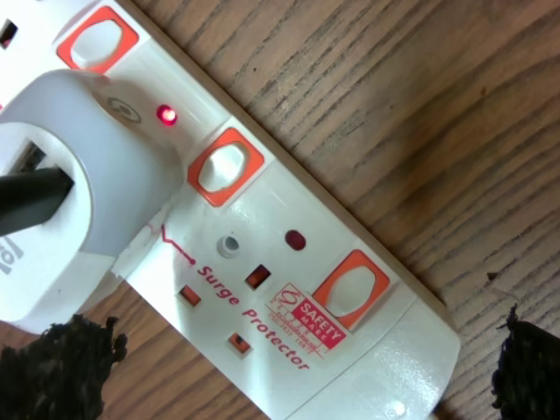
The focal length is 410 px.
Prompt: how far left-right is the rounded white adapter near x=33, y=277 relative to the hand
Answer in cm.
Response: left 6.8 cm

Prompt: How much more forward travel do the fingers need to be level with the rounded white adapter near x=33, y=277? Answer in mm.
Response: ~10 mm

